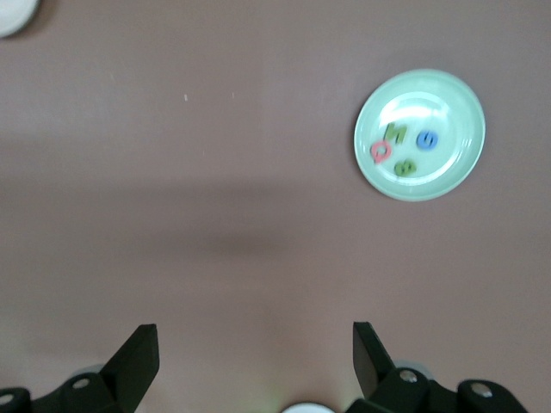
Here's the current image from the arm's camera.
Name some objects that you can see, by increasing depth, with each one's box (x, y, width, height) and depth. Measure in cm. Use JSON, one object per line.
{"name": "light green plate", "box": [355, 70, 131, 131], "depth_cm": 53.5}
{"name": "green letter", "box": [384, 123, 23, 21], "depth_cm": 54.0}
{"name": "pink letter", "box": [371, 140, 21, 23], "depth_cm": 54.8}
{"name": "green letter", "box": [394, 159, 23, 18], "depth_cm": 54.9}

